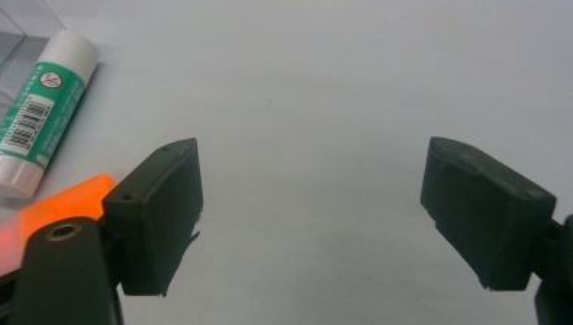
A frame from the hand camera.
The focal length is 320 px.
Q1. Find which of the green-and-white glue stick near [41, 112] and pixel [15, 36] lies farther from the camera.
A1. Pixel [15, 36]

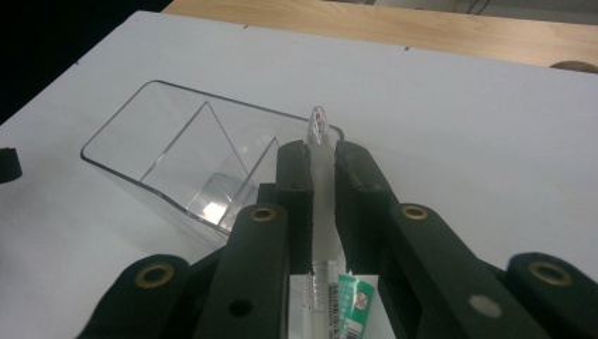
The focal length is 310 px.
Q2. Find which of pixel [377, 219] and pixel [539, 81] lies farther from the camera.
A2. Pixel [539, 81]

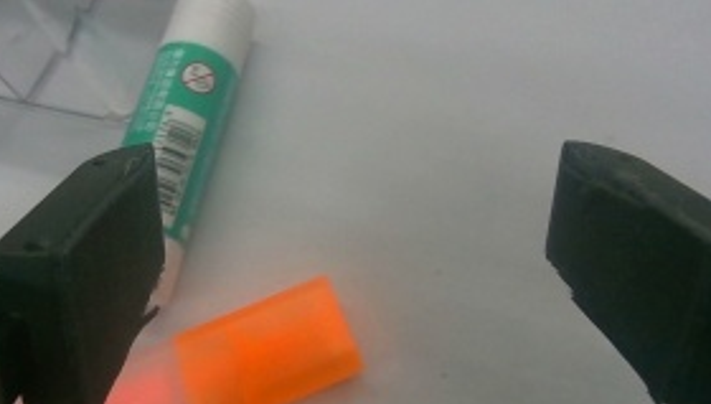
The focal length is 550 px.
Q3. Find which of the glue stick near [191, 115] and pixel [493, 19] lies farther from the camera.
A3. Pixel [493, 19]

